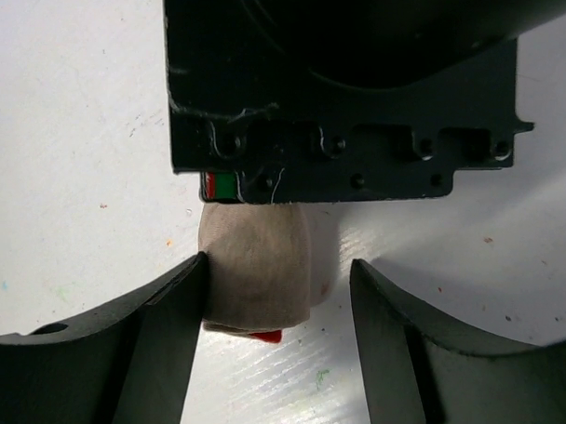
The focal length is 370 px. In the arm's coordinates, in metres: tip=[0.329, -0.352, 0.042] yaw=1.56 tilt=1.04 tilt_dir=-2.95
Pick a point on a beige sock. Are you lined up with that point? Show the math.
Beige sock: pixel (254, 244)
Going straight down, the gripper lands at: (279, 265)
Gap right in the picture ≈ -0.006 m
Gap up in the picture ≈ 0.008 m
Picture right, in the arm's axes = (cos(yaw), sin(yaw)) = (cos(1.56), sin(1.56)) = (0.011, 1.000)
Picture up, in the arm's axes = (-sin(yaw), cos(yaw)) = (-1.000, 0.011)
Move = gap right * picture right + gap up * picture up = -0.006 * (0.011, 1.000) + 0.008 * (-1.000, 0.011) = (-0.008, -0.006) m
Goal = tip + move = (0.329, -0.352) + (-0.008, -0.006) = (0.321, -0.358) m
Distance to move = sqrt((-0.008)^2 + (-0.006)^2) = 0.010 m
Lined up (within 0.02 m)? 0.010 < 0.02, so yes
